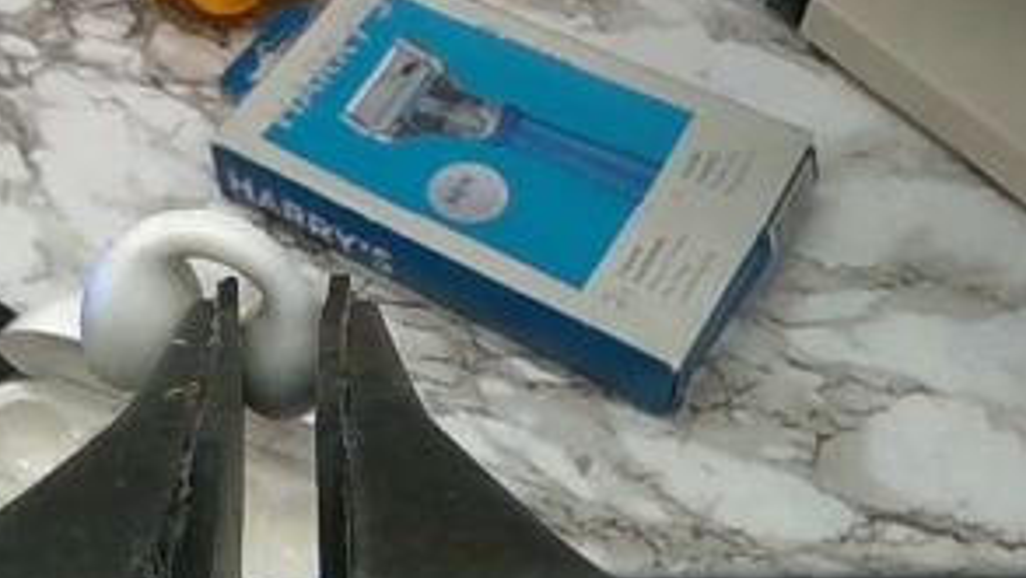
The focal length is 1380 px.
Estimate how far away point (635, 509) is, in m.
0.441
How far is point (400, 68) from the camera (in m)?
0.529
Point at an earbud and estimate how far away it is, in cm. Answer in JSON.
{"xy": [138, 292], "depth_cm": 14.9}
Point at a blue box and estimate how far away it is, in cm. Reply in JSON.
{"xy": [597, 204], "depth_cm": 48.1}
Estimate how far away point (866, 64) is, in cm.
53.1
